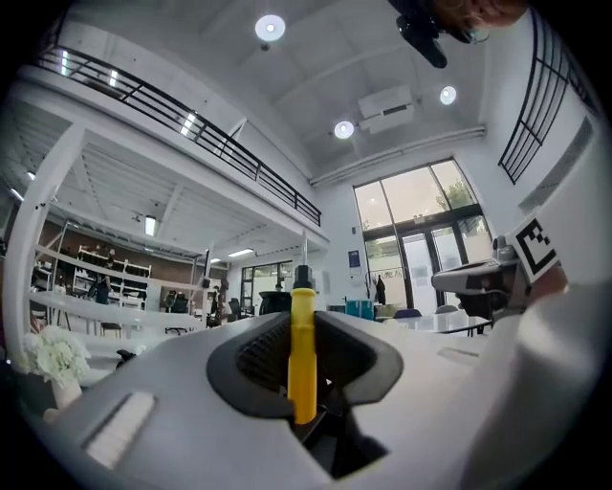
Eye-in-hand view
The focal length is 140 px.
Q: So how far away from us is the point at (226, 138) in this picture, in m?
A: 2.143 m
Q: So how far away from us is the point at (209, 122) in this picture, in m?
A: 1.810 m
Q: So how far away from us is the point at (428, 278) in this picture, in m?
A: 2.913 m
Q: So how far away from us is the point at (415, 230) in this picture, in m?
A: 3.361 m
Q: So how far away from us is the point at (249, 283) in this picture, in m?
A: 6.522 m
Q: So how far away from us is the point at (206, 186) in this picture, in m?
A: 1.596 m
